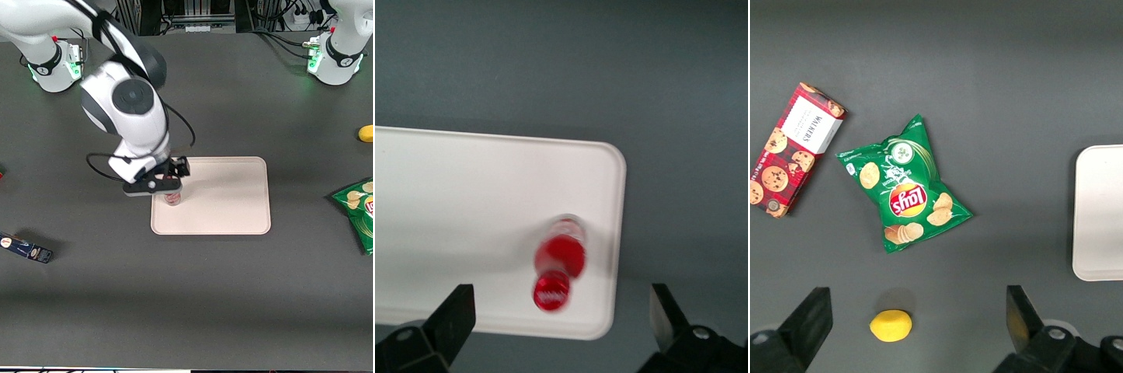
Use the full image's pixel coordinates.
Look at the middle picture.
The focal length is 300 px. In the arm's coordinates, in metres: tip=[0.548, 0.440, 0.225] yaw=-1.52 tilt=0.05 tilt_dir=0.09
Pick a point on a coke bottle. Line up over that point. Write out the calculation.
Coke bottle: pixel (559, 259)
Spot straight below the gripper: (572, 211)
Error right in the picture: about -0.008 m
Error up in the picture: about -0.017 m
Picture right, in the arm's axes = (cos(yaw), sin(yaw)) = (cos(-1.52), sin(-1.52)) = (0.051, -0.999)
Picture up, in the arm's axes = (-sin(yaw), cos(yaw)) = (0.999, 0.051)
Move = error right * picture right + error up * picture up = -0.008 * (0.051, -0.999) + (-0.017) * (0.999, 0.051) = (-0.017, 0.007) m
Target = tip + move = (0.548, 0.440) + (-0.017, 0.007) = (0.531, 0.447) m
Distance to move = sqrt((-0.017)^2 + 0.007^2) = 0.018 m
Lined up before moving (within 0.02 m)? 0.018 < 0.02, so yes
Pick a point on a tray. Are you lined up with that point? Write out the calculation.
Tray: pixel (442, 210)
Spot straight below the gripper: (572, 211)
Error right in the picture: about -0.174 m
Error up in the picture: about 0.005 m
Picture right, in the arm's axes = (cos(yaw), sin(yaw)) = (cos(-1.52), sin(-1.52)) = (0.051, -0.999)
Picture up, in the arm's axes = (-sin(yaw), cos(yaw)) = (0.999, 0.051)
Move = error right * picture right + error up * picture up = -0.174 * (0.051, -0.999) + 0.005 * (0.999, 0.051) = (-0.004, 0.174) m
Target = tip + move = (0.548, 0.440) + (-0.004, 0.174) = (0.544, 0.614) m
Distance to move = sqrt((-0.004)^2 + 0.174^2) = 0.174 m
Lined up (within 0.02 m)? 0.174 >= 0.02, so no
